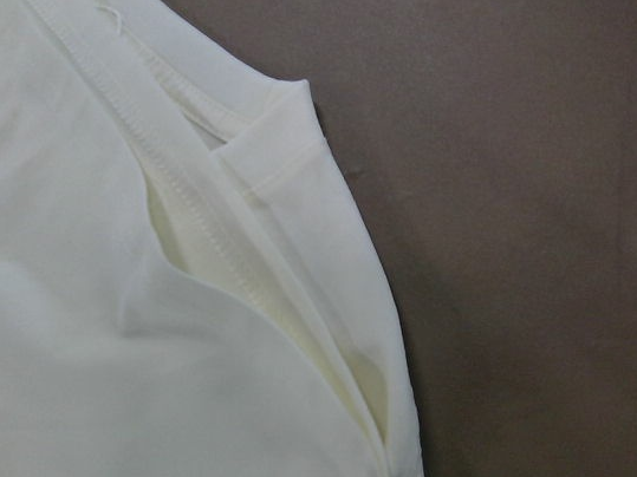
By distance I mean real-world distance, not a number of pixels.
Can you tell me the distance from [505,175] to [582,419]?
0.248ft

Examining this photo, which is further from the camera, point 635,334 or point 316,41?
point 316,41

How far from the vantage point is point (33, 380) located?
0.672 feet

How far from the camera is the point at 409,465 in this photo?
0.524 feet

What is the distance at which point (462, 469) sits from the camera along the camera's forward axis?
162 millimetres

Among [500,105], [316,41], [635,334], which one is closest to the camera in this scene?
[635,334]

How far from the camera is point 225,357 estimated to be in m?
0.184

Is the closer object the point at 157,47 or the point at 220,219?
the point at 220,219

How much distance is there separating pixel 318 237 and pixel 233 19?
94mm

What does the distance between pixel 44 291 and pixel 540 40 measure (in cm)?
19.7

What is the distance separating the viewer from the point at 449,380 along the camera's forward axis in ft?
0.546

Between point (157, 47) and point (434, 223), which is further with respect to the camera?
point (157, 47)

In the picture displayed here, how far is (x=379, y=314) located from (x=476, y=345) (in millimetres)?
31

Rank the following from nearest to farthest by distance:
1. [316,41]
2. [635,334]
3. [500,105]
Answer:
1. [635,334]
2. [500,105]
3. [316,41]

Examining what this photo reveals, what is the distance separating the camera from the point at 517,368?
0.161m

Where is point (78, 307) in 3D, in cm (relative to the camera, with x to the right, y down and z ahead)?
(-8.7, 2.5, 20.4)

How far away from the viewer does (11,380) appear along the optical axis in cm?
20.8

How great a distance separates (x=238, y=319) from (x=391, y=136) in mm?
80

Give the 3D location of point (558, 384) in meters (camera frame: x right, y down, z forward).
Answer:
(0.070, 0.043, 0.157)

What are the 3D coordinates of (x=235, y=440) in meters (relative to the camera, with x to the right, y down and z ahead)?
(-0.027, 0.066, 0.180)

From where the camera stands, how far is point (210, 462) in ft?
0.595

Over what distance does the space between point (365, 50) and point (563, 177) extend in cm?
8.0

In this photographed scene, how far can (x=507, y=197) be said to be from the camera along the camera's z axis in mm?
169
